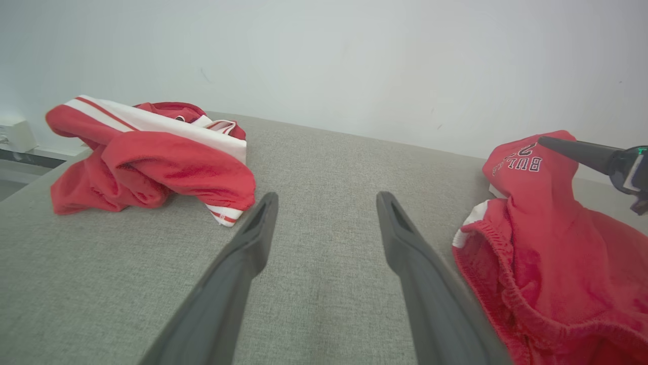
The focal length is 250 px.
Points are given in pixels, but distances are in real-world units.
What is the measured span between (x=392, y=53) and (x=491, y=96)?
0.26 metres

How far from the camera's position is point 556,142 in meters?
0.26

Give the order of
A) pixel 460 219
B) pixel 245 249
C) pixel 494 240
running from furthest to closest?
pixel 460 219
pixel 494 240
pixel 245 249

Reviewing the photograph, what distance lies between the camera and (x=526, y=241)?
8.00 inches

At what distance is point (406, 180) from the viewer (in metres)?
0.33

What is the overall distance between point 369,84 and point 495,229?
458 millimetres

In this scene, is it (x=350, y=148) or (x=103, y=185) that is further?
(x=350, y=148)

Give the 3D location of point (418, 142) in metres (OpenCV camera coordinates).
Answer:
(0.241, -0.132, 0.633)

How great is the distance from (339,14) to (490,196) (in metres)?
0.45

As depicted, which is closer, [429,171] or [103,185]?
[103,185]

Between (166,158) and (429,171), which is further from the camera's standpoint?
(429,171)

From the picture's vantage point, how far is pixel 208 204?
21.7cm

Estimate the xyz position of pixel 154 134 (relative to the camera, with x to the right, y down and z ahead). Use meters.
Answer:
(-0.139, -0.048, 0.195)

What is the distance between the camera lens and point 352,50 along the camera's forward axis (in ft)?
1.74

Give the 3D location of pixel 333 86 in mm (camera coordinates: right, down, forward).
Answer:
(18, -250, 570)

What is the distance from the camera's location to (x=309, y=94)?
0.58 metres

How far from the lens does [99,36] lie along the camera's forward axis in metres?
0.53

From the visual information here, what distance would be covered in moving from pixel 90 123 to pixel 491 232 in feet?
1.10

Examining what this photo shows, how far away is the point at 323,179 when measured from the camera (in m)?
0.30

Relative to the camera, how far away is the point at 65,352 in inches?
5.30

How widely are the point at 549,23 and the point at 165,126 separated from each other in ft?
2.38

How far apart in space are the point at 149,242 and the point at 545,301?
1.025 feet

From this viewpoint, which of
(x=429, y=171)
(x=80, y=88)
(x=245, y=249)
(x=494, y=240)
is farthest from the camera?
(x=80, y=88)
